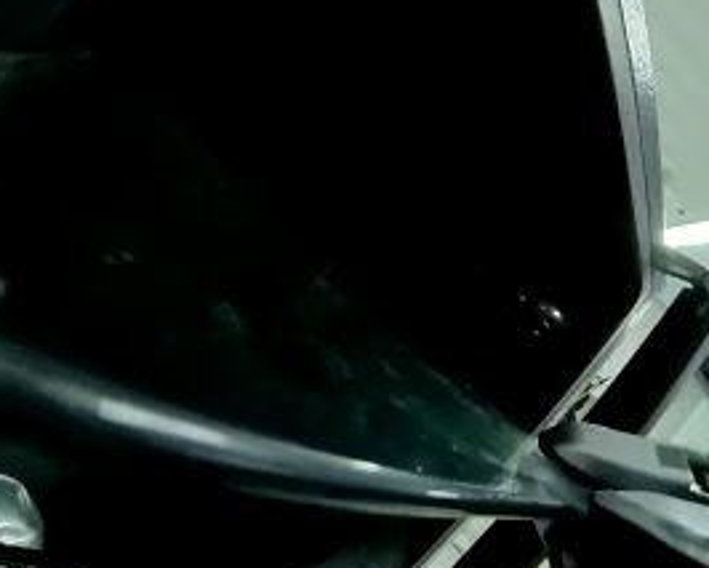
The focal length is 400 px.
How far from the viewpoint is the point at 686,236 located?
6.595 ft

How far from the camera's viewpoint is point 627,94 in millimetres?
139

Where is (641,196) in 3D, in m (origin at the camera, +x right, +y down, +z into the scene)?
(0.154, -0.052, 0.181)

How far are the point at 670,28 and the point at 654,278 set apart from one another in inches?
87.23

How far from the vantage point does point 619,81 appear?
0.439 feet

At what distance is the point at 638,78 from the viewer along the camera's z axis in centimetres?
13.7

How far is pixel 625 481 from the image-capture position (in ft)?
0.41

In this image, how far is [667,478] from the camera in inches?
4.85

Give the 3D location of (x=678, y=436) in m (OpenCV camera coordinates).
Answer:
(0.269, 0.135, 0.255)

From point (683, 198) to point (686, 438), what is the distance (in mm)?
2924

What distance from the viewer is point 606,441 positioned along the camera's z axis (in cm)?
13.7

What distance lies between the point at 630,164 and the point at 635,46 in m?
0.06

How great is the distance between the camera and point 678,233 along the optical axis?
207.2 centimetres

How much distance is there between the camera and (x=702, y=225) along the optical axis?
1808 millimetres

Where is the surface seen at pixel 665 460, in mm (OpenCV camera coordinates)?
(132, 81, 132)
